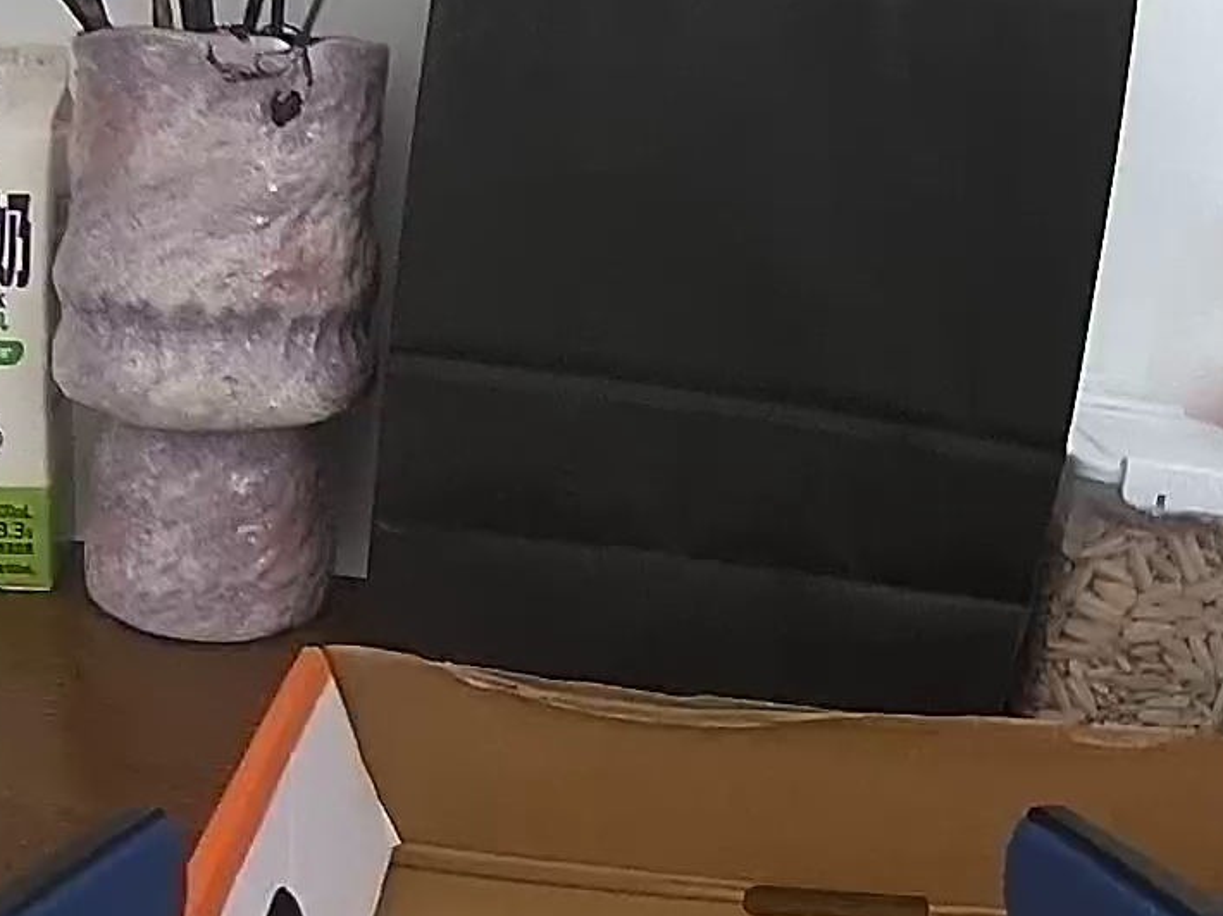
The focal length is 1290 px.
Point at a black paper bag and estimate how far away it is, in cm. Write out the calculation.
Pixel: (765, 159)
Edge pixels: (415, 121), (1103, 217)
Apparent span = √((1103 − 415)² + (217 − 121)²) = 695 px
Physical span ≈ 25.1 cm
Distance = focal length × physical span ÷ apparent span = 1290 × 25.1 ÷ 695 = 46.6 cm
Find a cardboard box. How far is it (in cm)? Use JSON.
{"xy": [776, 891], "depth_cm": 38.3}
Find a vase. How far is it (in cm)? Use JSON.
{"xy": [221, 229], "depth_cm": 44.4}
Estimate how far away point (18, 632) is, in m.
0.49
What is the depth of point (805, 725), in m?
0.36
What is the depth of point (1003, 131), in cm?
42.9
